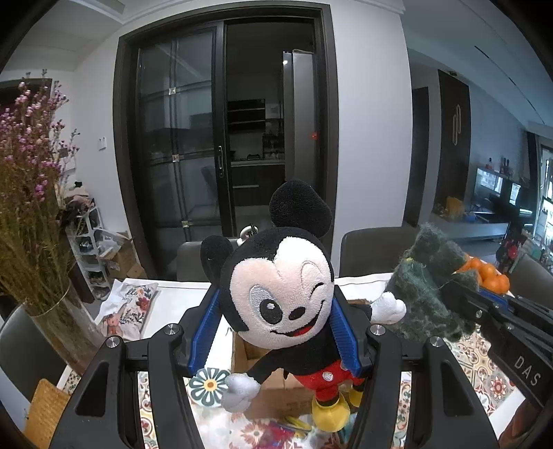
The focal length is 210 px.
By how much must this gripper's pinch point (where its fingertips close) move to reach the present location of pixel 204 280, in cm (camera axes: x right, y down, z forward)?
(-21.9, 11.0, 50.9)

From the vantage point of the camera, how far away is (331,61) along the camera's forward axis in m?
0.959

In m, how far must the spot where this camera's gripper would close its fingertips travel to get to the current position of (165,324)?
0.478

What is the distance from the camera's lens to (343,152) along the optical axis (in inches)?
48.56

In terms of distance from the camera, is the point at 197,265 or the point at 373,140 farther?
the point at 373,140

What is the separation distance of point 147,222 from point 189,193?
18.88 inches

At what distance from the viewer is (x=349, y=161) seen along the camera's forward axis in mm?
1258

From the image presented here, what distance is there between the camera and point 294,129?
1388 millimetres

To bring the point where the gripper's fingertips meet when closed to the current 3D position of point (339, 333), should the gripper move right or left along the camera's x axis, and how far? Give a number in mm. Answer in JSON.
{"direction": "right", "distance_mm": 30}

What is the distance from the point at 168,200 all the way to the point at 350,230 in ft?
4.504

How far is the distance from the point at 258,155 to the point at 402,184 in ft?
8.281

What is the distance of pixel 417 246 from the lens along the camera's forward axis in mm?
127

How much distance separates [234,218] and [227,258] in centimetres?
149.9

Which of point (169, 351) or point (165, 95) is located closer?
point (169, 351)

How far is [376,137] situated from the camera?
1.184m

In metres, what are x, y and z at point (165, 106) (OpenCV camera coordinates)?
(-0.759, -0.898, 1.139)

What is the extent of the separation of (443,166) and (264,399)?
2.990 meters

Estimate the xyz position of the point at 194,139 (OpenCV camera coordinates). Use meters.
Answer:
(-0.542, -0.649, 1.267)

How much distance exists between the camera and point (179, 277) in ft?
2.069

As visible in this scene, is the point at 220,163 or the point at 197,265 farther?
the point at 220,163

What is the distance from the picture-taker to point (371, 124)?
3.759ft

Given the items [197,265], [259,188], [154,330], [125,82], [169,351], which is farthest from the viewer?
[259,188]

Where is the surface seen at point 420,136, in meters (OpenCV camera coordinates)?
(2.058, -1.381, 2.220)

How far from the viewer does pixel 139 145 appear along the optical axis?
124.7cm

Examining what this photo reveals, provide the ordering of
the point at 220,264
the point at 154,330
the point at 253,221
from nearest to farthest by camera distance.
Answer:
1. the point at 220,264
2. the point at 154,330
3. the point at 253,221

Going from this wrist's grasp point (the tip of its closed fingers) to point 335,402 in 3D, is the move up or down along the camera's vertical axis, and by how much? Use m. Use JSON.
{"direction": "down", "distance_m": 0.074}

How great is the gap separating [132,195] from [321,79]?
5.241ft
